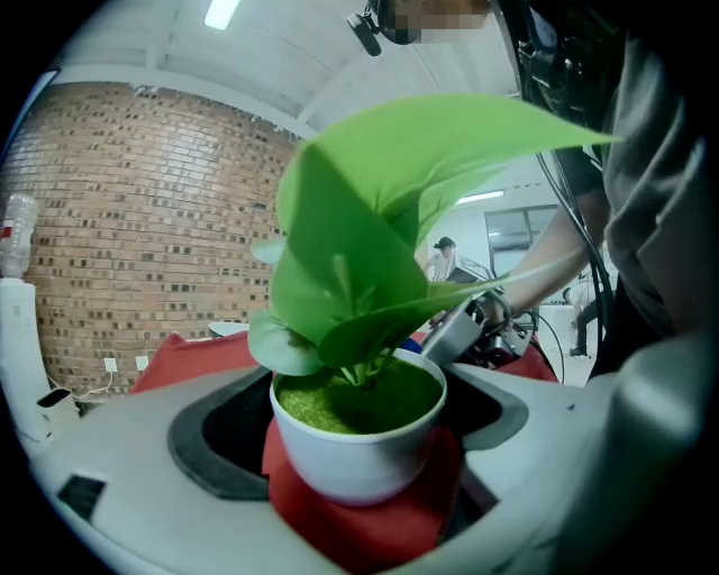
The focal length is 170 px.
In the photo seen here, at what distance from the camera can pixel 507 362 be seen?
0.170 meters
